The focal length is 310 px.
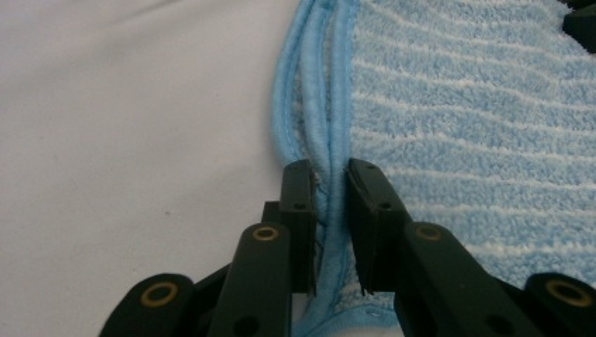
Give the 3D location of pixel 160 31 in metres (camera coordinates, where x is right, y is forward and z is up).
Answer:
(-0.061, 0.134, 0.061)

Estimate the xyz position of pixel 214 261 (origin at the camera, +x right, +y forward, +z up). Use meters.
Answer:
(-0.029, 0.106, -0.032)

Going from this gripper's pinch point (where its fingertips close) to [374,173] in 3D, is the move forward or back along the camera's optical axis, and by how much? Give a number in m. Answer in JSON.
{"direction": "back", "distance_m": 0.024}

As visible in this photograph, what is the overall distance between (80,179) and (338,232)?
0.092 m

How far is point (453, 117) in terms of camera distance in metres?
0.132

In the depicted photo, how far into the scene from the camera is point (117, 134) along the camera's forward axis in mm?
115

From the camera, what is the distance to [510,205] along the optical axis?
10.7 centimetres

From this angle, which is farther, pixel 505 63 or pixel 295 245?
pixel 505 63

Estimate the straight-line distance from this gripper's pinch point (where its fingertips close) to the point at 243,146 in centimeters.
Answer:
3.7

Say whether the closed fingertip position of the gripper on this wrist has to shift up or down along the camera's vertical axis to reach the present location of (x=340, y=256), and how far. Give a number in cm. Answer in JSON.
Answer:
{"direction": "down", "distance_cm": 1.8}

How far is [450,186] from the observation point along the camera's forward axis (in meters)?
0.104

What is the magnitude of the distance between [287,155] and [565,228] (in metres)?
0.109

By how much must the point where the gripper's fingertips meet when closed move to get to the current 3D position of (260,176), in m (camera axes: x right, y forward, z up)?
(-0.024, 0.006, 0.005)

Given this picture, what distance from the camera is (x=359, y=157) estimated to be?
0.343 feet

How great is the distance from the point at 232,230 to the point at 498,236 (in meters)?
0.091

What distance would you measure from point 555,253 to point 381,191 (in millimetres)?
74

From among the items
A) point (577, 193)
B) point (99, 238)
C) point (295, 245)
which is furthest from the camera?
point (577, 193)

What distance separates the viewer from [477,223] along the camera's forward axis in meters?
0.101

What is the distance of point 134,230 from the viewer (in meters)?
0.105

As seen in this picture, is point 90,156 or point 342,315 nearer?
point 342,315

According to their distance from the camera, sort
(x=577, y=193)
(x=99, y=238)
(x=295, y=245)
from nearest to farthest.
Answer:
(x=295, y=245), (x=99, y=238), (x=577, y=193)

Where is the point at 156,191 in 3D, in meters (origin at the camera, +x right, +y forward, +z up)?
(-0.051, 0.110, -0.008)

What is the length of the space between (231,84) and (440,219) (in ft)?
0.321

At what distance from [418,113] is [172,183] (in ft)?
0.337

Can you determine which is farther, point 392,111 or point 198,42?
point 198,42

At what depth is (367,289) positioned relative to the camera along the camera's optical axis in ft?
0.253

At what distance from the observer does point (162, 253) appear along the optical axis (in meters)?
0.104
